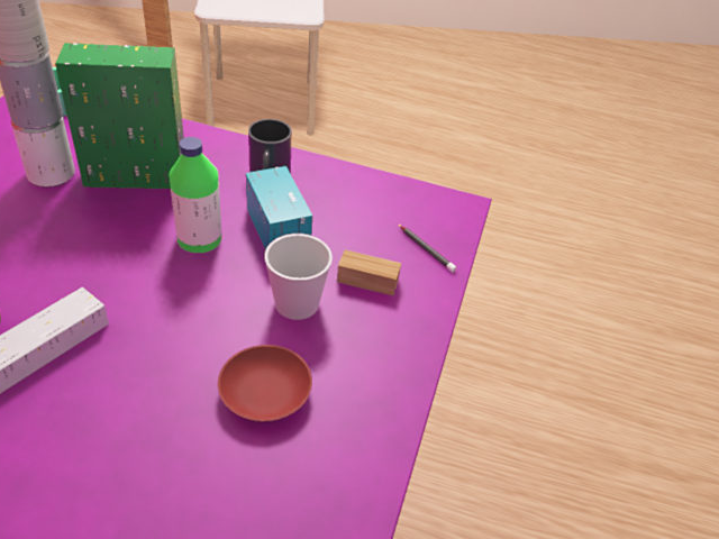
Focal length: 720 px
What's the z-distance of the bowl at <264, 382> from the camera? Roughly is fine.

92 cm

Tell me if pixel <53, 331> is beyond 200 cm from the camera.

No

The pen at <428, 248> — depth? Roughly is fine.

112 cm

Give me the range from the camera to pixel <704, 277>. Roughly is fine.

240 cm

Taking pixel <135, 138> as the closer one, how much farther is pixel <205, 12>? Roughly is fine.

133 cm

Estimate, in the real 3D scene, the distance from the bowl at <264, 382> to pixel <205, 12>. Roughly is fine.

188 cm

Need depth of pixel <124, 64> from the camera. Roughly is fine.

103 cm

